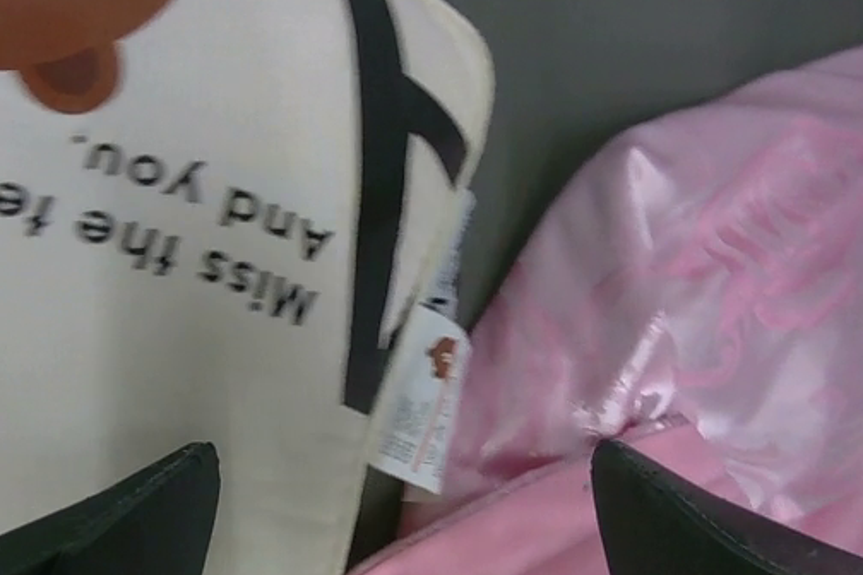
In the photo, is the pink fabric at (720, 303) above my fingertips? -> Yes.
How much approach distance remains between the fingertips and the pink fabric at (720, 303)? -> Approximately 13.6 cm.
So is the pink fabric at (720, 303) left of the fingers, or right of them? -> Right, I think.
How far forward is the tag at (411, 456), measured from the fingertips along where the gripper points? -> 2.7 cm ahead.
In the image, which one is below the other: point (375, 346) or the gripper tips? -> In the image, the gripper tips are below point (375, 346).
